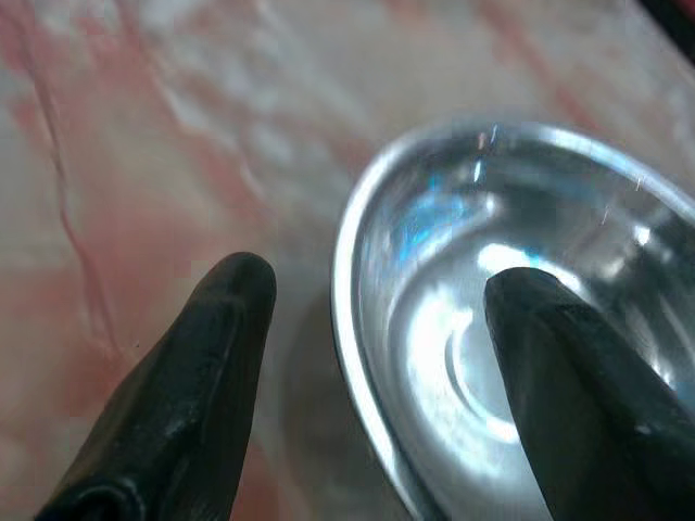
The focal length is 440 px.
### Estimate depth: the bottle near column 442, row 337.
I can't find the bottle in this picture.

### How far is the spot at column 292, row 251 to the spot at column 254, row 295?
Roughly 7.8 cm

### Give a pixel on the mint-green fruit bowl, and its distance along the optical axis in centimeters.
I don't see any mint-green fruit bowl in this image.

### Where in the image do you see the bowl, and how far from the camera (in centimeters)?
column 434, row 327, 15.3 cm

